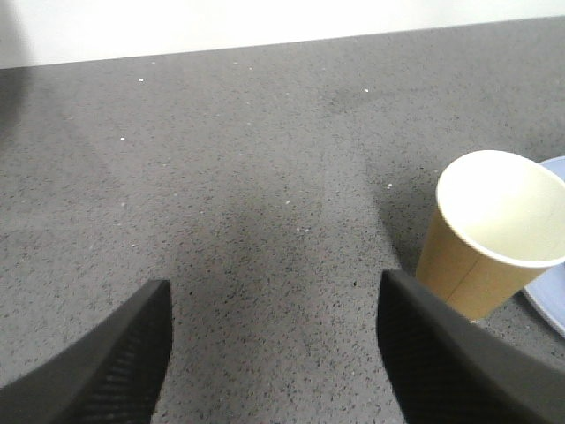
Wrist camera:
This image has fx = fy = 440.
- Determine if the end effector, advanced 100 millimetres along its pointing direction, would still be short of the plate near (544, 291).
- yep
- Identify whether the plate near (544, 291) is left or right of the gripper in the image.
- right
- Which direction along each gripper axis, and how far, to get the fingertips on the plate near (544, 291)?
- 225 millimetres right, 138 millimetres down, 203 millimetres forward
